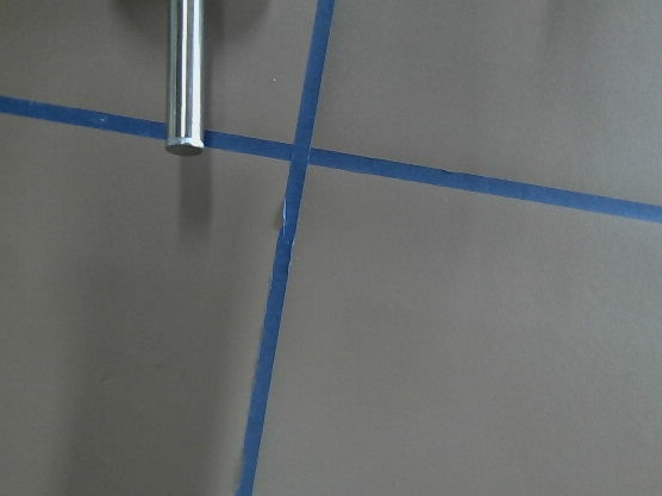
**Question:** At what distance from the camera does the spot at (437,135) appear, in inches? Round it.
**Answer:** 13 inches

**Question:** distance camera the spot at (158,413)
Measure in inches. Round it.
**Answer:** 13 inches

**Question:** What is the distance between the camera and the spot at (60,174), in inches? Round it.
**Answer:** 13 inches

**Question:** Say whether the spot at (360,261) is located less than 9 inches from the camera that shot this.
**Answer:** nope

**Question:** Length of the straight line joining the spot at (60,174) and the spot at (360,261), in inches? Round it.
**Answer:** 7 inches

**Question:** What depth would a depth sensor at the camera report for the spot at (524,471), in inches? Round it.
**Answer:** 13 inches

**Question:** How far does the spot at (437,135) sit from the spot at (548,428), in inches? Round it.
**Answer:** 7 inches

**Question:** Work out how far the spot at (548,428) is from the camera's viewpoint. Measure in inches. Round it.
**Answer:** 13 inches

